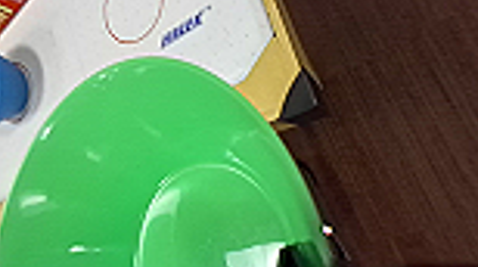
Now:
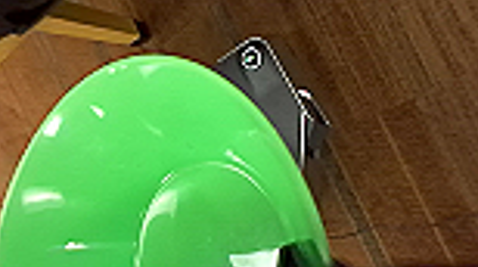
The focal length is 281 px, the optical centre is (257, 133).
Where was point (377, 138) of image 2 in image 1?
[390, 263]
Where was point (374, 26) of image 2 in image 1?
[386, 162]
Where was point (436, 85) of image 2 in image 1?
[443, 222]
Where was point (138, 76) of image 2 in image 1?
moved
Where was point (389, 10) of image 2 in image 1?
[399, 151]
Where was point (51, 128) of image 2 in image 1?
moved
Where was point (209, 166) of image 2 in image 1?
moved
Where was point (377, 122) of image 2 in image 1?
[389, 248]
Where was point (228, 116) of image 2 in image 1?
moved
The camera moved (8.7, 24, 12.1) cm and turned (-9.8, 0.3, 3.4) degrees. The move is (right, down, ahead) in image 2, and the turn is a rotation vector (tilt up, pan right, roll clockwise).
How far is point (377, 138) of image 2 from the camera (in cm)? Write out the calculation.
Match in image 1: (390, 263)
Lens distortion: small
Corrected for the turn = (390, 263) rotated by (9.8, -0.3, -3.4) degrees = (386, 201)
Disparity in y = 201 - 138 = 63 px
Pixels from centre = 201 - 133 = 68 px
Depth = (focal length * move down - pixels from centre * move ahead) / disparity = (281 * 24 - 68 * 12.1) / 63 = (6744 - 822.8) / 63 = 5921.2 / 63 = 94.0 cm
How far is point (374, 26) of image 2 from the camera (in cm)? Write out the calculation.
Match in image 1: (386, 162)
Lens distortion: small
Corrected for the turn = (386, 162) rotated by (9.8, -0.3, -3.4) degrees = (384, 106)
Disparity in y = 106 - 26 = 80 px
Pixels from centre = 106 - 133 = -27 px
Depth = (focal length * move down - pixels from centre * move ahead) / disparity = (281 * 24 - (-27) * 12.1) / 80 = (6744 - (-326.7)) / 80 = 7070.7 / 80 = 88.4 cm
